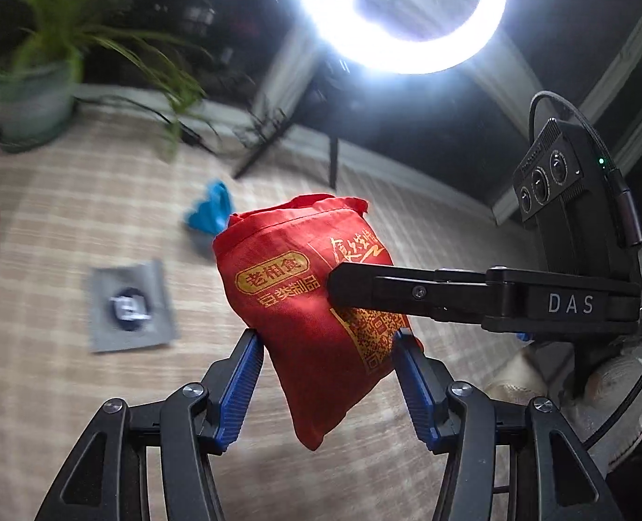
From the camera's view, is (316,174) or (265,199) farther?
(316,174)

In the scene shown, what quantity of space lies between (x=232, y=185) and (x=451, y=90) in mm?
510

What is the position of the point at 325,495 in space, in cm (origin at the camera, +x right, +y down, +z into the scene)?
(0.2, 18.8, 17.4)

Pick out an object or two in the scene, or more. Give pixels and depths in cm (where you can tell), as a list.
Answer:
- grey flat pouch (131, 306): 19.5 cm
- ring light (400, 0)
- red cloth bag (306, 318): 11.6 cm

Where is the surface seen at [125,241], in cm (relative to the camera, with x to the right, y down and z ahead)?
(-18.6, -1.8, 22.9)

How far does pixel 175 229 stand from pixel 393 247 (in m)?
0.32

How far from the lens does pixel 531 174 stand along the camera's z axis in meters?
0.13

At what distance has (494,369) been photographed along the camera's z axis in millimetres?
379

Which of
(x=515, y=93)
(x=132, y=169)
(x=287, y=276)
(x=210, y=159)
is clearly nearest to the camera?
(x=287, y=276)

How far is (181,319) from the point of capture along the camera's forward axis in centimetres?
21.8

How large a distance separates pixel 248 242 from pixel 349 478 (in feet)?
0.69

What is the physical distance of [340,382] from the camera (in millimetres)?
120

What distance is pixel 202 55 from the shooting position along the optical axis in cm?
33.6

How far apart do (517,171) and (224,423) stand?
20.9 centimetres

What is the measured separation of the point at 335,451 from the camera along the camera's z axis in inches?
8.04

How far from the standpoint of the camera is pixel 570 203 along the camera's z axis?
0.317 ft

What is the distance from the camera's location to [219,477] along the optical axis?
5.99 inches
